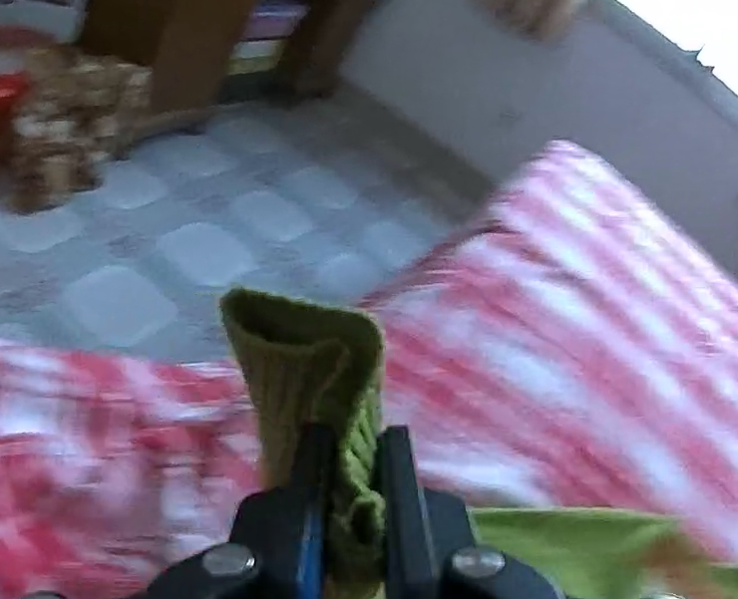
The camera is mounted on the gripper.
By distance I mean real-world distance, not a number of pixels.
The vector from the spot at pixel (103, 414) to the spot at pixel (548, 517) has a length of 271 millimeters.
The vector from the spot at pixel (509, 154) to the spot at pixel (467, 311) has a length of 1771 millimeters.
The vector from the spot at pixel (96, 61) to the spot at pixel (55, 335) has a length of 656 millimeters.
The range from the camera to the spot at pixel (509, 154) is 2153 millimeters.
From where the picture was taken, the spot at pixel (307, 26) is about 1866 millimeters away.
